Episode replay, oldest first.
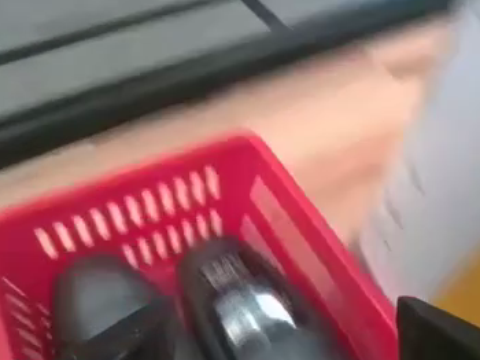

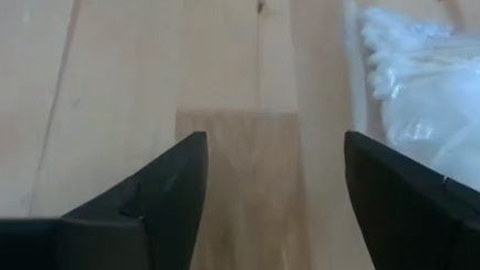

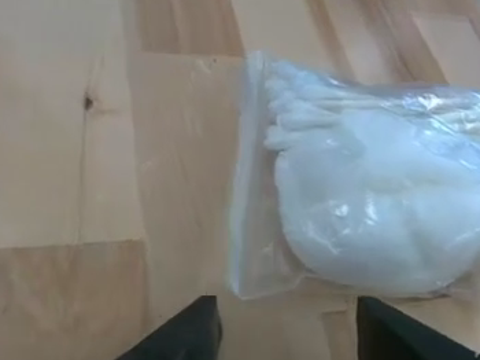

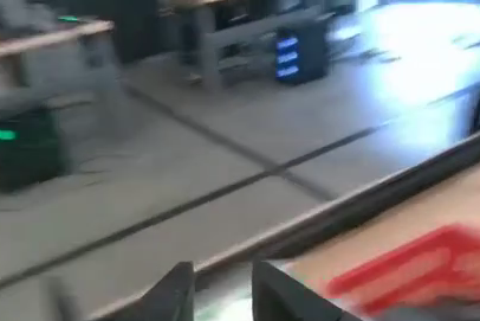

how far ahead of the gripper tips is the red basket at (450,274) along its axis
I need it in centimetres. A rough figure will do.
Approximately 13 cm.
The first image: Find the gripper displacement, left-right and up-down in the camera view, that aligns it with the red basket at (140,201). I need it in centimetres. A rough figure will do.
6 cm left; 1 cm up.
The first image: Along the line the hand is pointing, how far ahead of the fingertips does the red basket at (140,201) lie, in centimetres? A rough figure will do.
Approximately 7 cm.
